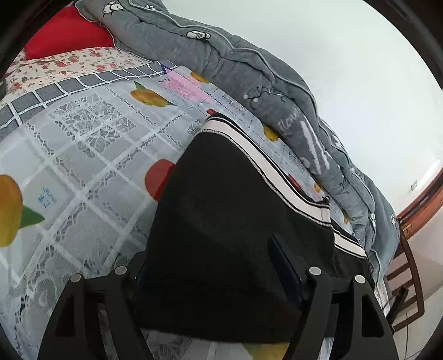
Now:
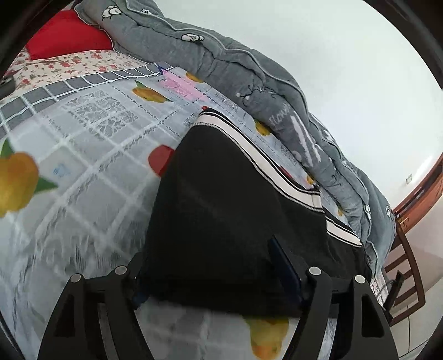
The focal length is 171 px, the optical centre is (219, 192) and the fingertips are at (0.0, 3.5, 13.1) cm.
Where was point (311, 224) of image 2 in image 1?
[318, 236]
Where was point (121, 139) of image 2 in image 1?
[114, 154]
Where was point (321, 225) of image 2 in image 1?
[328, 239]
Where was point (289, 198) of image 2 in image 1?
[298, 212]
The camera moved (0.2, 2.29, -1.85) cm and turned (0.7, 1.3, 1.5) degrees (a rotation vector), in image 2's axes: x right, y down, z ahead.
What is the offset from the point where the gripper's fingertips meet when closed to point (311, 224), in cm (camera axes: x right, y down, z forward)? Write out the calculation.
Match in image 1: (318, 236)
Lens distortion: too large to triangulate
Depth by eye ≈ 22.1 cm
Right of the camera ≈ 13.5 cm
Down from the camera ≈ 4.6 cm
From the fingertips = (right, down, depth) - fingertips = (13.5, 4.6, 22.1) - (0.0, 3.5, 13.1) = (13.5, 1.1, 9.0) cm
If I closed now, would that point be between the fingertips? no
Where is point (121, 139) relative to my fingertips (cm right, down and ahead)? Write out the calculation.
Match in image 1: (114, 154)
Lens distortion: too large to triangulate
Depth by eye ≈ 13.9 cm
Right of the camera ≈ -9.4 cm
Down from the camera ≈ -5.1 cm
From the fingertips = (right, down, depth) - fingertips = (-9.4, -5.1, 13.9) - (0.0, 3.5, 13.1) = (-9.4, -8.6, 0.8) cm
If I closed now, would that point be between the fingertips? no
